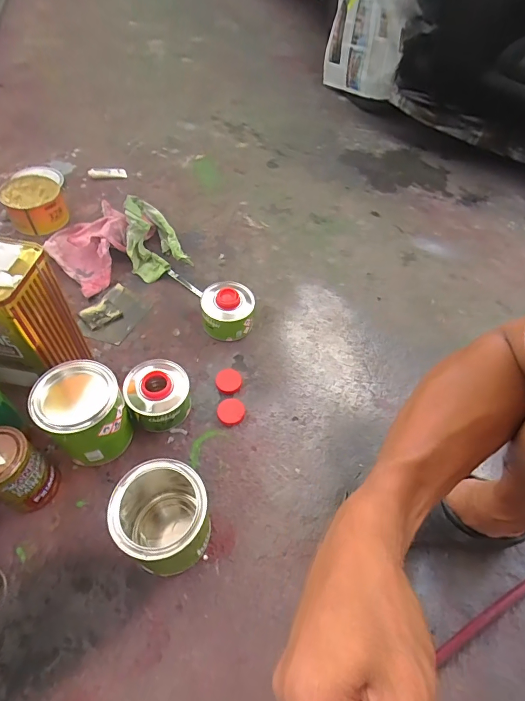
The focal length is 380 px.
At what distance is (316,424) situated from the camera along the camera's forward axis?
0.65m

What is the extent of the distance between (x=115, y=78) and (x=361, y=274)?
1.19m

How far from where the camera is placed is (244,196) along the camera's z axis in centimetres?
102.9

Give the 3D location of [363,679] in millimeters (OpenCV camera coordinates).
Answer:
(48, 158, 184)

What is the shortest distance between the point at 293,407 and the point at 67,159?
995 mm

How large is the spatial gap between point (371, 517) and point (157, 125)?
1568 millimetres

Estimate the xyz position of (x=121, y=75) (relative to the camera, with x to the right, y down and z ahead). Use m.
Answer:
(-0.502, -0.975, 1.358)

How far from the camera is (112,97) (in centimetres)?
135.4

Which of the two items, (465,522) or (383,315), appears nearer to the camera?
(465,522)

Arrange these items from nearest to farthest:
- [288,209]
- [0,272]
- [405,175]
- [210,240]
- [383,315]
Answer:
[0,272] < [383,315] < [210,240] < [288,209] < [405,175]

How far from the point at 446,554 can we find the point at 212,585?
34.0cm

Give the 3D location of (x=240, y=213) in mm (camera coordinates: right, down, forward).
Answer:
(-57, -354, 991)

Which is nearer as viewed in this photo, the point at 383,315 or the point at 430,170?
the point at 383,315

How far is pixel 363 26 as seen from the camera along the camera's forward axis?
1411 mm

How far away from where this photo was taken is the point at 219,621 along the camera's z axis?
0.48 metres

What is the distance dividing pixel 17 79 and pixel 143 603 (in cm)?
171.1

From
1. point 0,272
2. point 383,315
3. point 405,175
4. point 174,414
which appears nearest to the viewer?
point 0,272

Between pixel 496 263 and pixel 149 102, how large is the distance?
1274 mm

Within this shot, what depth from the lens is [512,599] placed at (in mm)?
522

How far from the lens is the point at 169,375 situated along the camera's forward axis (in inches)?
25.03

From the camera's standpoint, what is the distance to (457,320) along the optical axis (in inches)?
32.61

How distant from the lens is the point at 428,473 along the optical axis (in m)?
0.27

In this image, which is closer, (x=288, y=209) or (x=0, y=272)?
(x=0, y=272)
